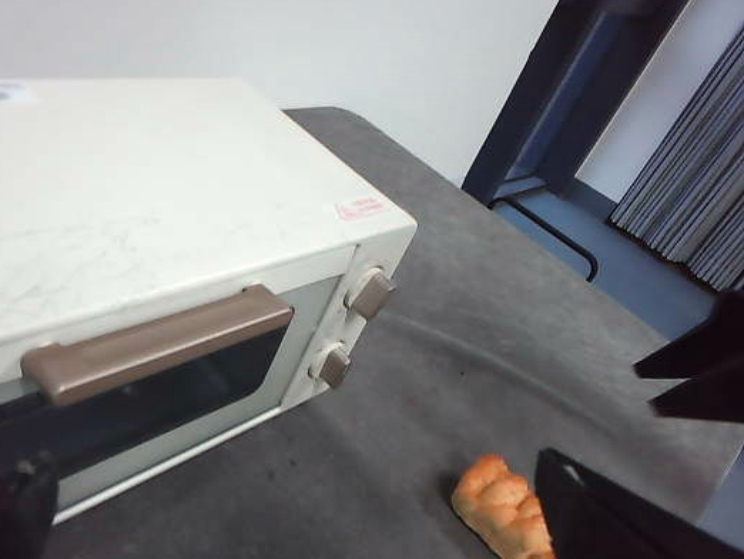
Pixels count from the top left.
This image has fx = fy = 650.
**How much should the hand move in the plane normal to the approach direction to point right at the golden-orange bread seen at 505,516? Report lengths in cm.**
To line the gripper up with the golden-orange bread seen at 505,516 in its own frame, it should move 15.8 centimetres right and 25.0 centimetres down.

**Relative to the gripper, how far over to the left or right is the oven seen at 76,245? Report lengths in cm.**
10.6 centimetres left to line up with the oven seen at 76,245.

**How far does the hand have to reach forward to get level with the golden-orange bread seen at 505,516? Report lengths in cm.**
Roughly 31.1 centimetres.

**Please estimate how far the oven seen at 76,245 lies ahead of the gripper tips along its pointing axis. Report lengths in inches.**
Still 7.7 inches.

